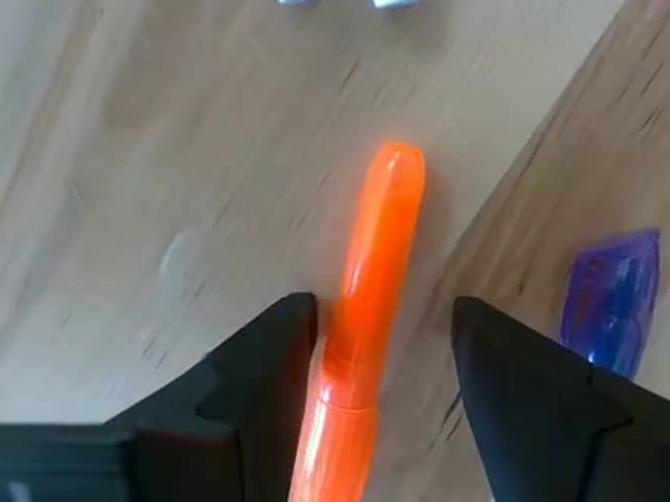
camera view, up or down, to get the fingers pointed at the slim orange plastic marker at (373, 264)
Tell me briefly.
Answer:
I'd say up.
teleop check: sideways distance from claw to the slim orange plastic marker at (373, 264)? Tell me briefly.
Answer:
0.2 inches left, more or less.
